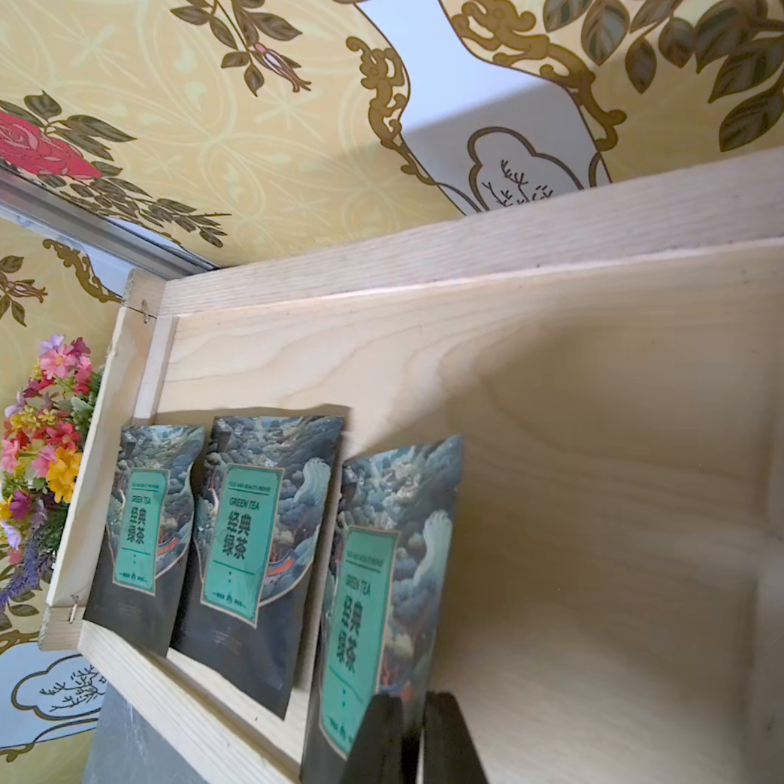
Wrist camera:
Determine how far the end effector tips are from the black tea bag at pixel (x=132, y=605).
7.1 inches.

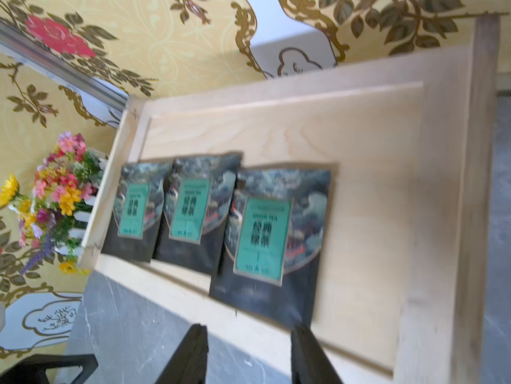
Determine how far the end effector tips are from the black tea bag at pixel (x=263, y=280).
2.8 inches.

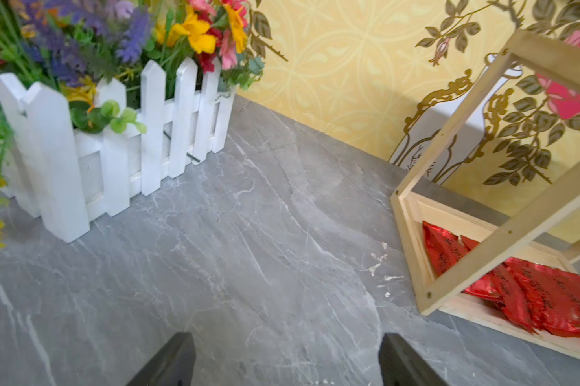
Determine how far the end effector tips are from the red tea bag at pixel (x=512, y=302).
11.6 inches.

